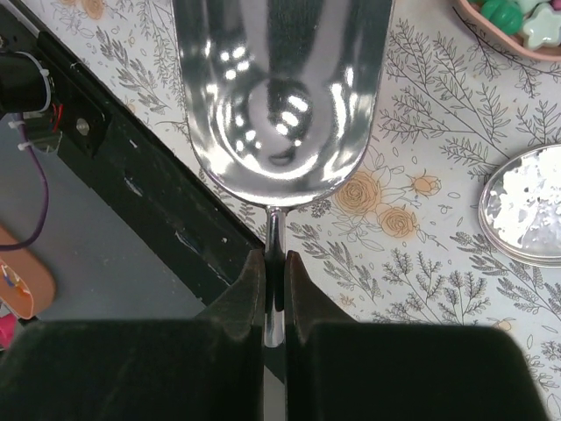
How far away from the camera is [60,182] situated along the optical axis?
46.7 centimetres

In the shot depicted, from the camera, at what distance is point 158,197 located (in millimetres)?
396

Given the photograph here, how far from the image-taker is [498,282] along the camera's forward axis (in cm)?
26.8

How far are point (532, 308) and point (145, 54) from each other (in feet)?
1.33

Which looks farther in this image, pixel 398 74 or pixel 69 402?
pixel 398 74

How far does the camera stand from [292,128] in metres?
0.11

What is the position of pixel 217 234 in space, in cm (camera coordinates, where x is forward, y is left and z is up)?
(37.7, 6.9, -2.2)

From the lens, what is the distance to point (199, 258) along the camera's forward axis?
0.40 meters

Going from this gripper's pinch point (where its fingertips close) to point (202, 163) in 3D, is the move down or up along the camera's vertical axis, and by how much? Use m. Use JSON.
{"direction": "up", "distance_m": 0.037}

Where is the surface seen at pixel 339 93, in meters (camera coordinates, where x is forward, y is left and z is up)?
(0.111, -0.019, 0.039)

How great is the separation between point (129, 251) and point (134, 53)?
244 millimetres

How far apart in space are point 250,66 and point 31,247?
620mm

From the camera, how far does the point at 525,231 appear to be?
0.804 ft

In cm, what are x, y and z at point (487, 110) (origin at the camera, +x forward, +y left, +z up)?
(23.1, -14.0, 7.0)

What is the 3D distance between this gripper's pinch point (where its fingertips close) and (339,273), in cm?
18.9

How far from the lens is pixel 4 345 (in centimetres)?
72.2

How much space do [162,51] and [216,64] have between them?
259 mm

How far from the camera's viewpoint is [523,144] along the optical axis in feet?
0.75

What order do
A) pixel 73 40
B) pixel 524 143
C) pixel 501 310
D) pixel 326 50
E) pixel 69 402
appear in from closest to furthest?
pixel 69 402 → pixel 326 50 → pixel 524 143 → pixel 501 310 → pixel 73 40

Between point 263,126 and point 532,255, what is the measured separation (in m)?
0.24

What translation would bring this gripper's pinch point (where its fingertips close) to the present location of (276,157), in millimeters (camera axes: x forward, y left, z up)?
(-32, 0, 38)

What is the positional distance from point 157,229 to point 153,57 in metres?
0.19

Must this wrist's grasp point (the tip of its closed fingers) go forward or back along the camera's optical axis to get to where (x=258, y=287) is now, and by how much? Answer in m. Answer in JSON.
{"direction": "back", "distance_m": 0.050}

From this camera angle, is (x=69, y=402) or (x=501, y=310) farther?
(x=501, y=310)

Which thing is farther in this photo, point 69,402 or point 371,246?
point 371,246

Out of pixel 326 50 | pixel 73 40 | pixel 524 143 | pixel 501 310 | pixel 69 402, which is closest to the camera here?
pixel 69 402

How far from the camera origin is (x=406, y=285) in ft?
0.99
